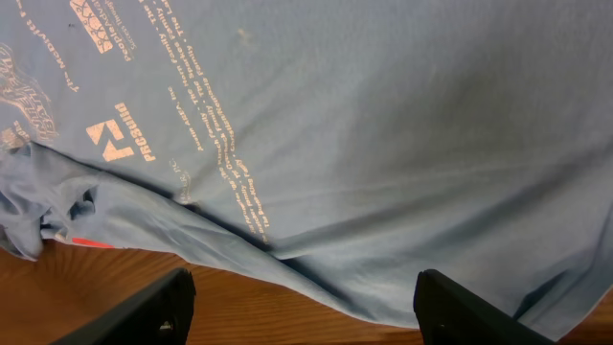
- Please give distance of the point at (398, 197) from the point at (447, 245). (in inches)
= 2.0
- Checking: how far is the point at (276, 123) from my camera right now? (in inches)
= 8.9
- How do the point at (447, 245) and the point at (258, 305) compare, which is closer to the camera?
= point at (447, 245)
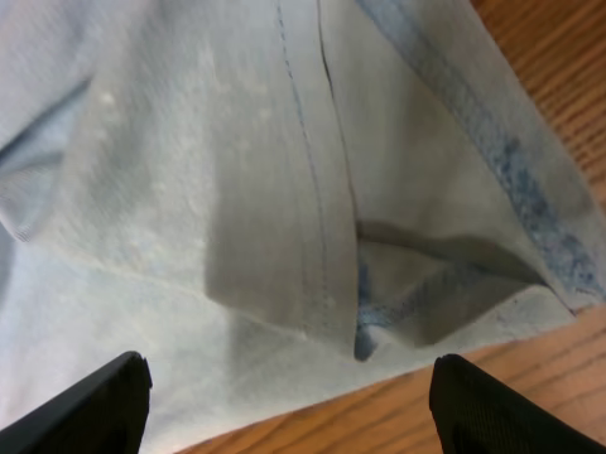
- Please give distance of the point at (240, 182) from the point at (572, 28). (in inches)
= 3.4
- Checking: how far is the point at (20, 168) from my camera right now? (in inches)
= 5.1
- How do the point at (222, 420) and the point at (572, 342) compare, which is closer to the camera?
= point at (572, 342)
